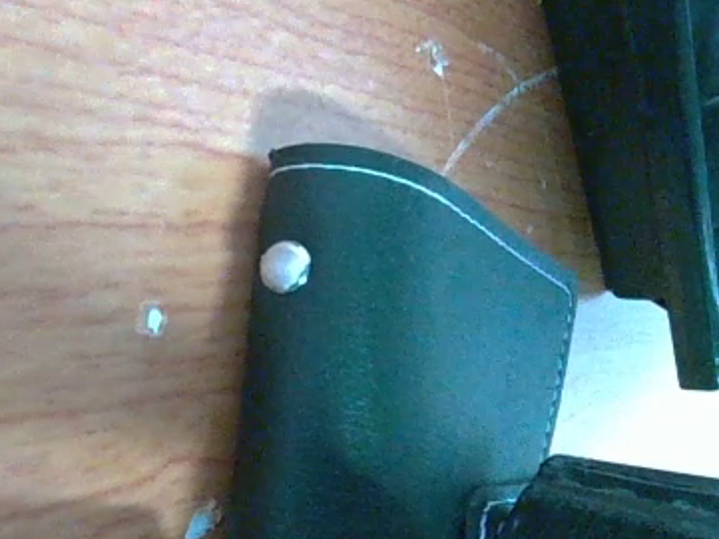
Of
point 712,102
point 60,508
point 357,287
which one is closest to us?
point 60,508

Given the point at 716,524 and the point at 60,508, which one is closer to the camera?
the point at 60,508

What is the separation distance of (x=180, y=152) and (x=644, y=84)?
104mm

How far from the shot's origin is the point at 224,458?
0.100 meters

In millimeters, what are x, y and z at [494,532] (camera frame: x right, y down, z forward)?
(21, 41, 120)

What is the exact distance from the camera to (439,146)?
14.7cm

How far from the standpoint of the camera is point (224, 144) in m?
0.101

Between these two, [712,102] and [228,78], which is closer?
[228,78]

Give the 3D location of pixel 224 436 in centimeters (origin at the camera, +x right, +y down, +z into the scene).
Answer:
(-1.8, 2.2, 10.0)

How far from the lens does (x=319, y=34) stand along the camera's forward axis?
0.118 m

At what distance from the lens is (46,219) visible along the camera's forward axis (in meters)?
0.079

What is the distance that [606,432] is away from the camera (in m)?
0.228

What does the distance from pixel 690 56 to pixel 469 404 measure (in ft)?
0.276

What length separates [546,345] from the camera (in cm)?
14.1

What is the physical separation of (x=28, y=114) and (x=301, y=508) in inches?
2.18

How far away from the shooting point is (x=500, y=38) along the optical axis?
16.8 centimetres

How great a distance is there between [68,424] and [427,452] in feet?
0.166

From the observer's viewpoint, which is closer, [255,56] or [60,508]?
[60,508]

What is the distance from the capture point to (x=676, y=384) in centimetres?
29.1

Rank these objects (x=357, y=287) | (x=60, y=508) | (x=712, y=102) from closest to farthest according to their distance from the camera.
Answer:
(x=60, y=508), (x=357, y=287), (x=712, y=102)

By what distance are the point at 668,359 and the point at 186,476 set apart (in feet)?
0.751

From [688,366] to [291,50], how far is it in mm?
137

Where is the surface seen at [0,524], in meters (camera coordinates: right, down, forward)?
(-0.036, 0.026, 0.074)
